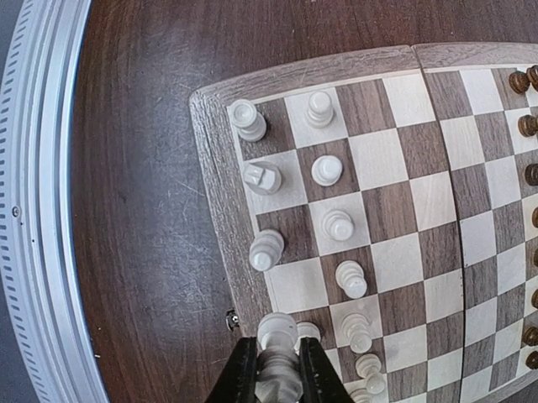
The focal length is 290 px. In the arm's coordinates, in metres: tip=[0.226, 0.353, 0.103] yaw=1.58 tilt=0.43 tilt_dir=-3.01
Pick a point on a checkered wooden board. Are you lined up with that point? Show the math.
Checkered wooden board: at (409, 146)
Where the gripper would land: (277, 351)
Gap right in the picture ≈ 0.074 m
Gap up in the picture ≈ 0.084 m
Picture right, in the arm's axes = (cos(yaw), sin(yaw)) = (cos(1.58), sin(1.58)) = (-0.009, 1.000)
Picture up, in the arm's axes = (-sin(yaw), cos(yaw)) = (-1.000, -0.009)
Move = gap right × picture right + gap up × picture up = 0.074 × (-0.009, 1.000) + 0.084 × (-1.000, -0.009) = (-0.085, 0.073) m
Target = tip + move = (0.226, 0.353) + (-0.085, 0.073) = (0.141, 0.426) m
Distance to move = √((-0.085)² + 0.073²) = 0.112 m
Lined up (within 0.02 m)? 0.112 ≥ 0.02, so no
